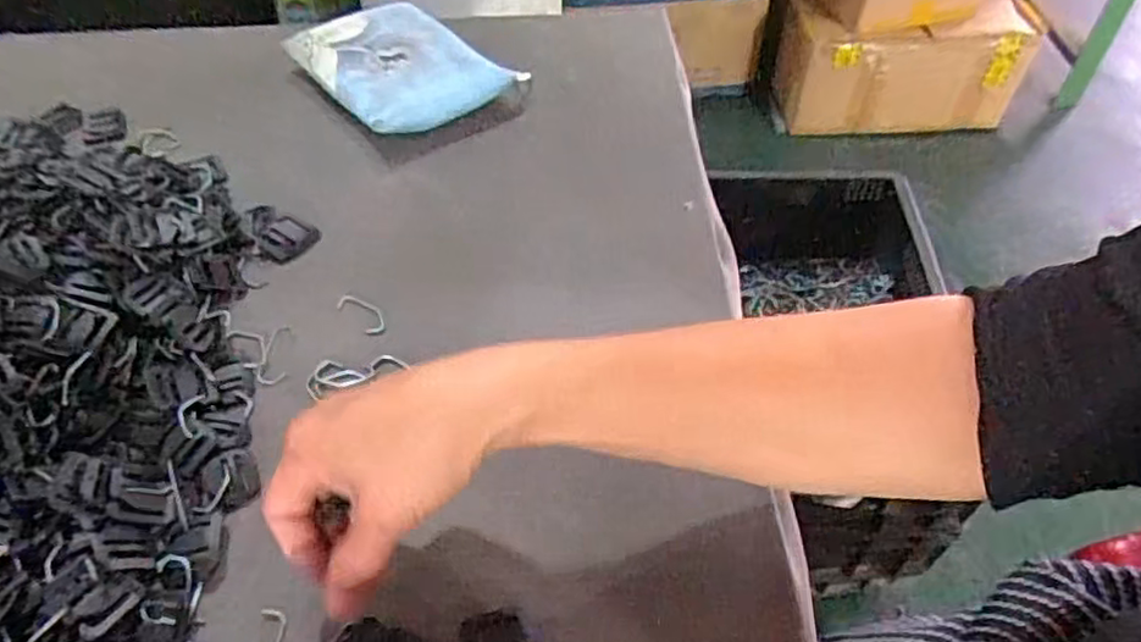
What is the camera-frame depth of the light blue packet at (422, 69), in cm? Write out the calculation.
Opposite edges: (285, 43), (528, 80)
Actual span across the view ≈ 19.3 cm
Span in pixels = √((528 − 285)² + (80 − 43)²) = 246 px
Focal length ≈ 780 px
Depth = focal length × actual span / span in pixels = 780 × 19.3 / 246 = 61.2 cm
